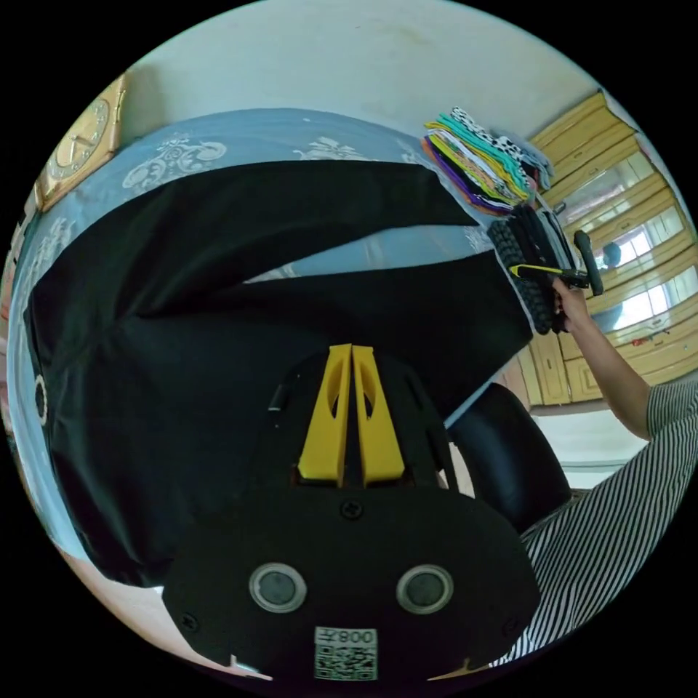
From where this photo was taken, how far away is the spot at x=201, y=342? ~23.1 cm
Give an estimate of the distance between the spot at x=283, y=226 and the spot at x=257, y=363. ~25.8 cm
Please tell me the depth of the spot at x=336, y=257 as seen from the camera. ~35.0 cm
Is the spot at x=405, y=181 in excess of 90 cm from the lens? no
